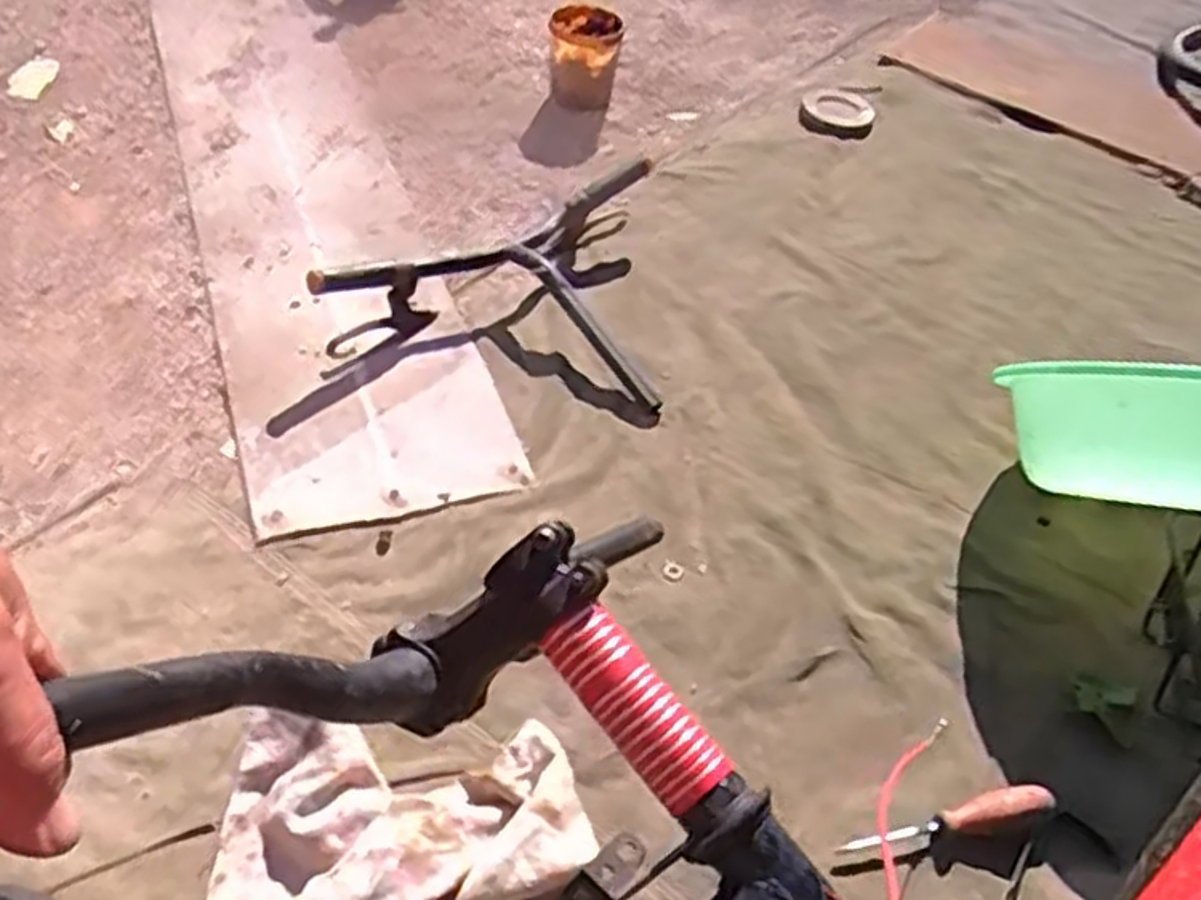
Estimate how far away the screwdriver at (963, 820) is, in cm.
90.8
